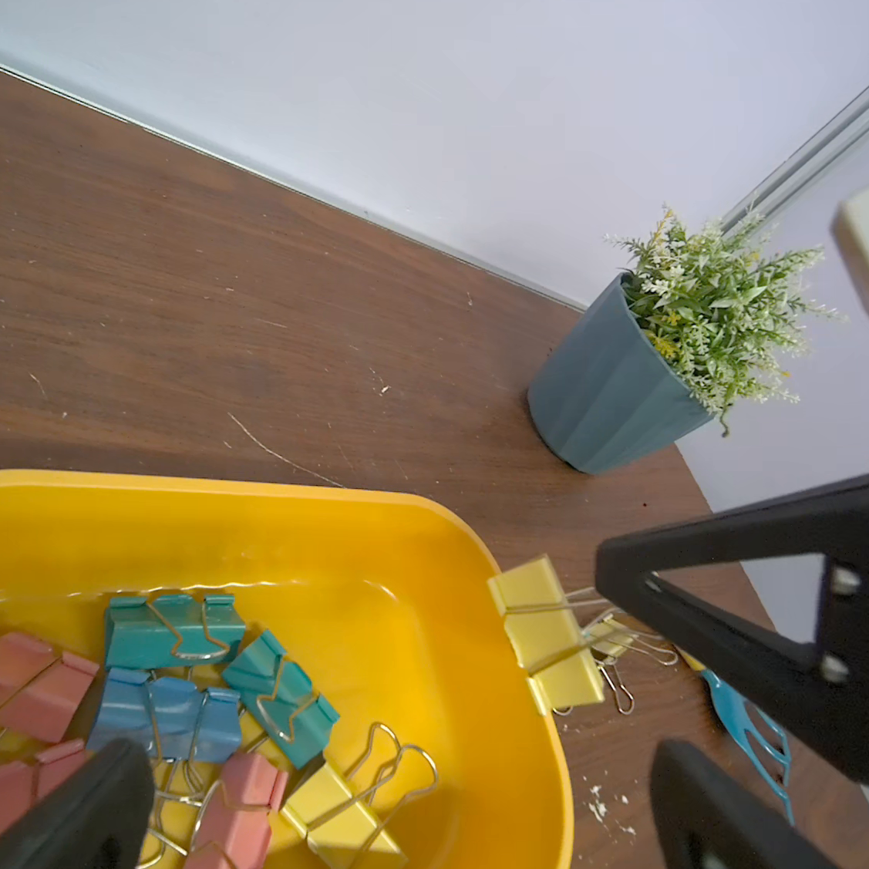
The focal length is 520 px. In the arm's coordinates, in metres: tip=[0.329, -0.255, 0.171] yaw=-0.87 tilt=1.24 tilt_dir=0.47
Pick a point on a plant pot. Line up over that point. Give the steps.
Plant pot: at (611, 404)
Where the gripper would land: (172, 840)
Error right in the picture ~ 0.243 m
Error up in the picture ~ 0.268 m
Picture right, in the arm's axes = (cos(yaw), sin(yaw)) = (cos(-0.87), sin(-0.87)) = (0.645, -0.764)
Picture up, in the arm's axes = (-sin(yaw), cos(yaw)) = (0.764, 0.645)
Move = error right * picture right + error up * picture up = 0.243 * (0.645, -0.764) + 0.268 * (0.764, 0.645) = (0.361, -0.013) m
New position = tip + move = (0.329, -0.255) + (0.361, -0.013) = (0.690, -0.268) m
Distance to move = sqrt(0.361**2 + (-0.013)**2) = 0.361 m
Lined up already (within 0.02 m)? 0.361 >= 0.02, so no
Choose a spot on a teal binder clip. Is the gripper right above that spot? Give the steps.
Teal binder clip: at (287, 706)
Where the gripper would land: (172, 840)
Error right in the picture ~ 0.031 m
Error up in the picture ~ 0.044 m
Picture right, in the arm's axes = (cos(yaw), sin(yaw)) = (cos(-0.87), sin(-0.87)) = (0.645, -0.764)
Picture up, in the arm's axes = (-sin(yaw), cos(yaw)) = (0.764, 0.645)
Move = error right * picture right + error up * picture up = 0.031 * (0.645, -0.764) + 0.044 * (0.764, 0.645) = (0.054, 0.005) m
New position = tip + move = (0.329, -0.255) + (0.054, 0.005) = (0.383, -0.250) m
Distance to move = sqrt(0.054**2 + 0.005**2) = 0.054 m
Lined up (within 0.02 m)? 0.054 >= 0.02, so no
